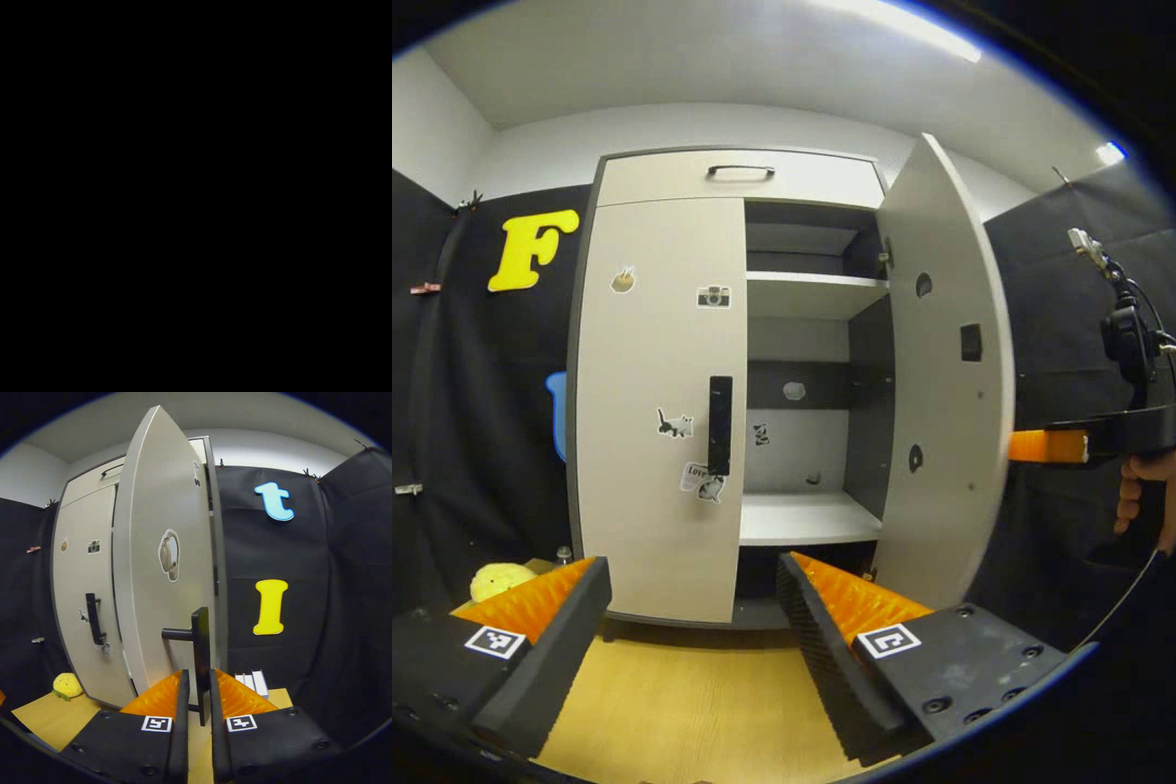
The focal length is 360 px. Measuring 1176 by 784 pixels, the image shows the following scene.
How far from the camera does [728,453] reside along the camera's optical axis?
446mm

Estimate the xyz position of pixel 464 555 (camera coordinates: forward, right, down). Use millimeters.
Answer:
(657, -998, 641)

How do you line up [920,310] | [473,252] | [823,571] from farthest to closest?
[473,252] > [920,310] > [823,571]

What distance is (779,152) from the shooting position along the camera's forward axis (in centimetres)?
51.2

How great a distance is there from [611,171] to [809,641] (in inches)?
29.18

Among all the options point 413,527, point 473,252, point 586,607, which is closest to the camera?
point 586,607

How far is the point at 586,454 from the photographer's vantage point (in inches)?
17.79

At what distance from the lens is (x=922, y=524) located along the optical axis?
40.5cm

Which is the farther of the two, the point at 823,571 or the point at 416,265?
the point at 416,265

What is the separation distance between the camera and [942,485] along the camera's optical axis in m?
0.38

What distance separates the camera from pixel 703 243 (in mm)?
482

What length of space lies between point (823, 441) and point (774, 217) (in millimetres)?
557

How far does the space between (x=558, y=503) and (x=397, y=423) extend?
59.0 cm

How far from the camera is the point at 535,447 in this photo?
2.527 ft

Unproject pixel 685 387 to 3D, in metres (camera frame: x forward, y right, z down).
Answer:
(0.474, -0.138, -0.006)

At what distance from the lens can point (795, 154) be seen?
51.5 centimetres

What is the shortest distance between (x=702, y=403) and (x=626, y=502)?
0.21 meters

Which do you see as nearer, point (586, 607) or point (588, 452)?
point (586, 607)

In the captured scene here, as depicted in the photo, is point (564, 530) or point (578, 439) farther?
point (564, 530)

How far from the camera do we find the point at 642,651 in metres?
0.48

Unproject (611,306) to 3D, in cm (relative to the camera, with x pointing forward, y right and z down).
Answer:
(45.8, -25.1, -14.9)

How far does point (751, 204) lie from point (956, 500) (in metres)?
0.58

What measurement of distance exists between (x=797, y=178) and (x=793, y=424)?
585 millimetres
